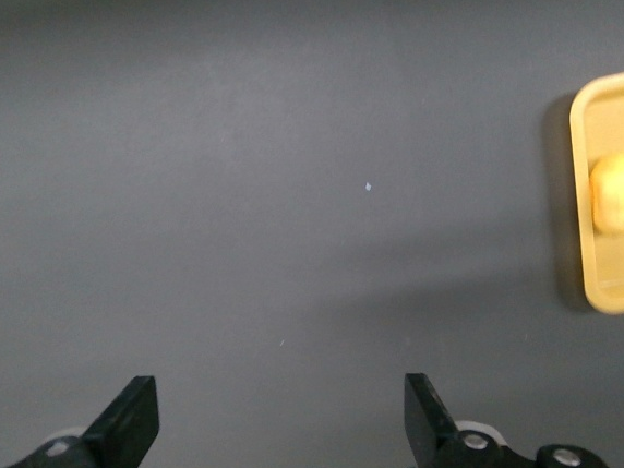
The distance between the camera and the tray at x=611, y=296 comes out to 504 mm.
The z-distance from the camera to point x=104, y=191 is 518 mm.
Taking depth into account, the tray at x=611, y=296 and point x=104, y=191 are 628 mm apart.
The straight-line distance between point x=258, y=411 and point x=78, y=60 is 490 mm.
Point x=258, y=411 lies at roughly 560 mm from the camera.
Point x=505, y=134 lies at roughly 487 mm from the camera.
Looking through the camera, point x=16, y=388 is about 570 mm away.
